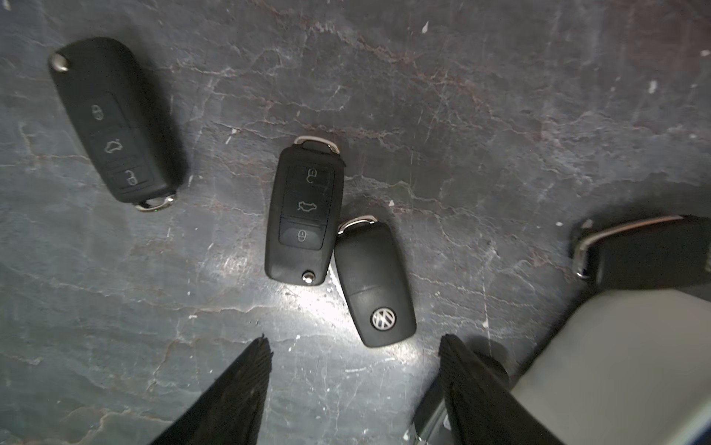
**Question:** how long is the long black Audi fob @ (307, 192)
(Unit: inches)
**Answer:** Looks like 2.7 inches.

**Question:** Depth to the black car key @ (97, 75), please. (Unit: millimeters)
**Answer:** About 103 millimeters from the camera.

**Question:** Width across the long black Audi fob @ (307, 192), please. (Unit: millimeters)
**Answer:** It measures about 33 millimeters.

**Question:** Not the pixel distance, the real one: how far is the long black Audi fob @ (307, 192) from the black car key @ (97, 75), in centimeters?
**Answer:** They're about 9.7 centimeters apart.

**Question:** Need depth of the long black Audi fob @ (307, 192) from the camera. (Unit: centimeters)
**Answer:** The camera is 11.5 centimeters from the long black Audi fob @ (307, 192).

